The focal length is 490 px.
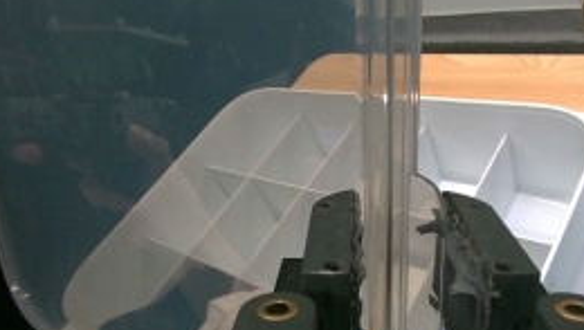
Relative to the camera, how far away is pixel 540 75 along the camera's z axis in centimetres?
43.0

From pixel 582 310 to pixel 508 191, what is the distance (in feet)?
0.879

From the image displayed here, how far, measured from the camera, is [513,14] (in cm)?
144.4

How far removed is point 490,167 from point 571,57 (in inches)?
8.15

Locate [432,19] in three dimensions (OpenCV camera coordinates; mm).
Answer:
(477, -492, 1639)

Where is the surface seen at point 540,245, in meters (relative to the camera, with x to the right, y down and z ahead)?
(0.129, 0.042, 0.237)

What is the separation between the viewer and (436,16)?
1.618 meters

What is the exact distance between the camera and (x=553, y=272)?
21.1 centimetres

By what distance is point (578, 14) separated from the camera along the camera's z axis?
1.319 meters

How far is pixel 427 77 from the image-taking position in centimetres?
50.7

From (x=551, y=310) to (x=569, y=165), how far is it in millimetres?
255

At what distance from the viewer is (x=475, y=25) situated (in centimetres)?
155.8

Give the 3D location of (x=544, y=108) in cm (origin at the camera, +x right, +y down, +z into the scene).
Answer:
(14.7, -3.3, 26.9)

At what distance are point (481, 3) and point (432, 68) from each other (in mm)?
1139

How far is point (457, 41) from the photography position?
1585mm

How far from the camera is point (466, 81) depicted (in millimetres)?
470
